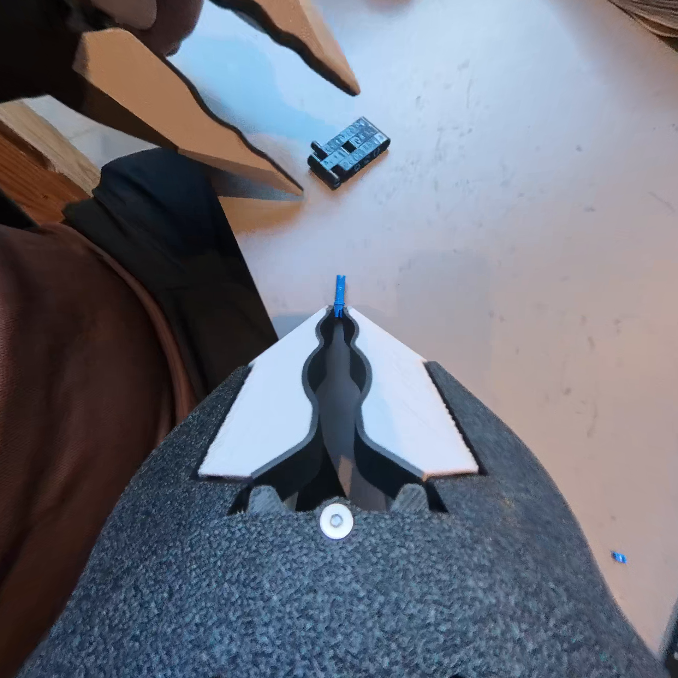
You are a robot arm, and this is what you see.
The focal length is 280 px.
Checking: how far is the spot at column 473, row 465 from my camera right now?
From where the picture was taken, the spot at column 473, row 465 is about 65 mm away.
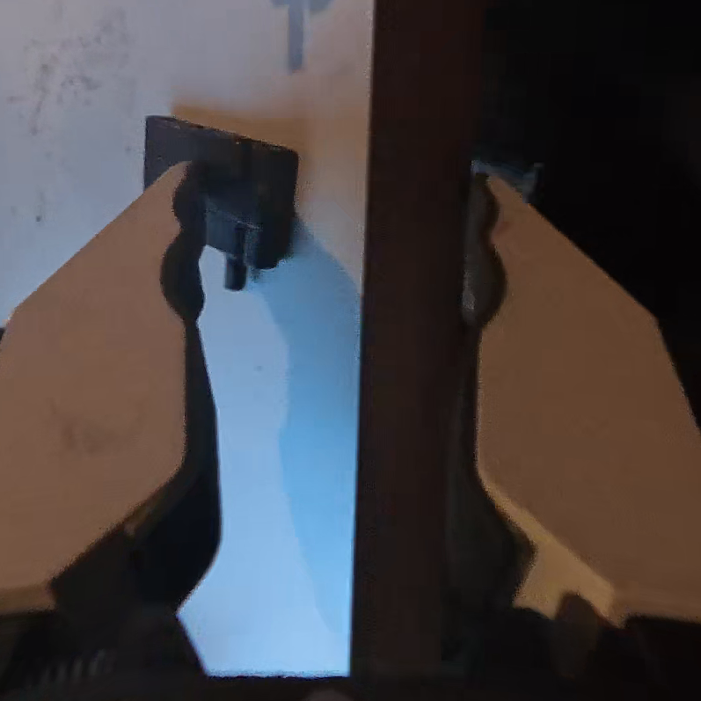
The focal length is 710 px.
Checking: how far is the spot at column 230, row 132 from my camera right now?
From where the picture was taken, the spot at column 230, row 132 is about 146 mm away.
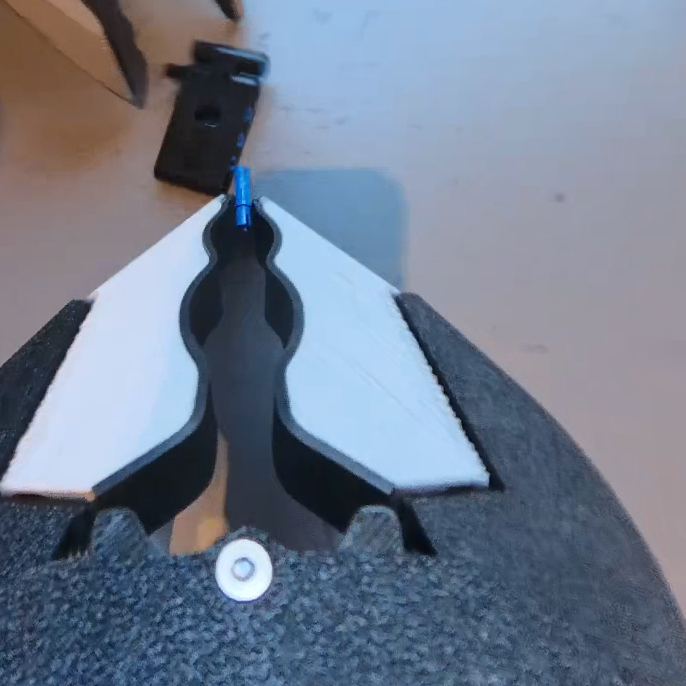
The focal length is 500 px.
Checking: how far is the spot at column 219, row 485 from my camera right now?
From where the picture was taken, the spot at column 219, row 485 is about 147 mm away.
